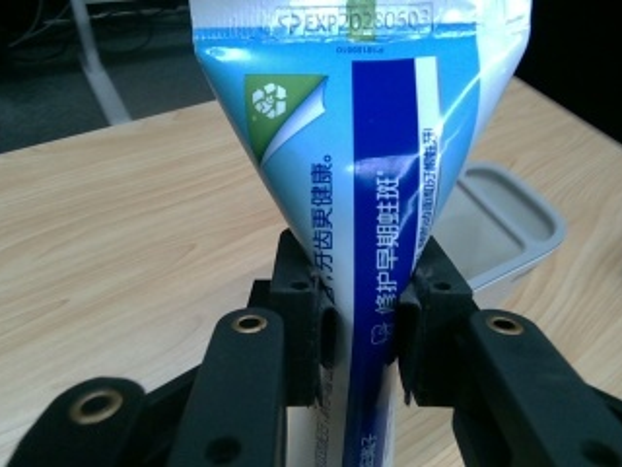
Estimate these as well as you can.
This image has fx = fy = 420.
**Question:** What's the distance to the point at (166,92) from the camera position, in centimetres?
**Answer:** Approx. 153.5 centimetres

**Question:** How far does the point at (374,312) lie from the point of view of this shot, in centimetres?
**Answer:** Approx. 8.6 centimetres

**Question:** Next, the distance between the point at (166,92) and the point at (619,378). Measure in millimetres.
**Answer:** Approx. 1565 millimetres

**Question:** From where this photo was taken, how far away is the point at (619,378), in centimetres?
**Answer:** Approx. 32.0 centimetres

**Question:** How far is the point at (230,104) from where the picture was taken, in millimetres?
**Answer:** Approx. 80 millimetres

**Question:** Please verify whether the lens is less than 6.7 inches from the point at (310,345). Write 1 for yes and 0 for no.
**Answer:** 1

